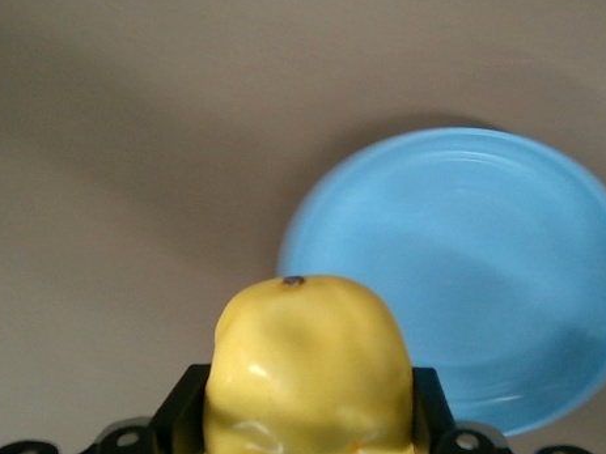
Q1. Pixel (7, 284) is how far from the camera? Use m.
A1. 0.382 m

Q2. Is pixel (538, 378) less than 0.5 m out from the lens?
A2. yep

Q3. Is it the case that pixel (348, 80) is closer to the camera than pixel (571, 436)?
A3. yep

